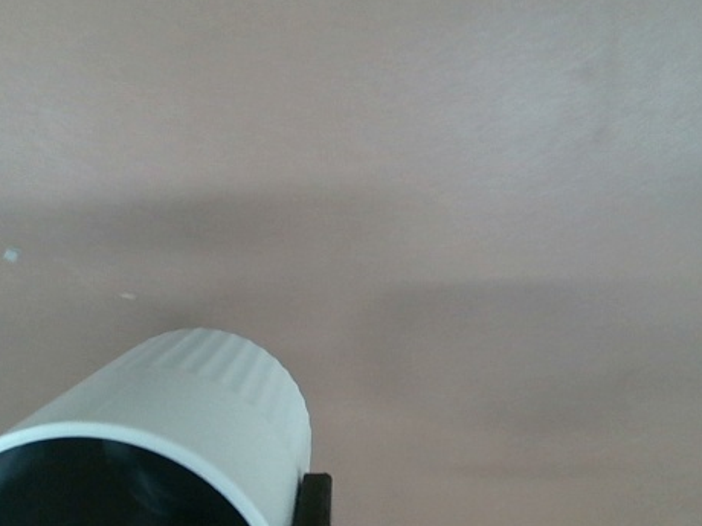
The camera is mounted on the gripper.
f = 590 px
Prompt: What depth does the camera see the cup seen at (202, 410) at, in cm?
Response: 15.0

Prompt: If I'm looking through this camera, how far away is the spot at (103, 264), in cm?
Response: 32.4

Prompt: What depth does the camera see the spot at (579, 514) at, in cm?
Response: 33.8

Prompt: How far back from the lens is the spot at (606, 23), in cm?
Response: 29.2

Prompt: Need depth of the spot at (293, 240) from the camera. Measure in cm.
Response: 31.7

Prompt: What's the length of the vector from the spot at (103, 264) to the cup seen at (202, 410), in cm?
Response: 20.4

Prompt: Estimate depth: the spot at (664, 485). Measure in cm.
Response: 33.3

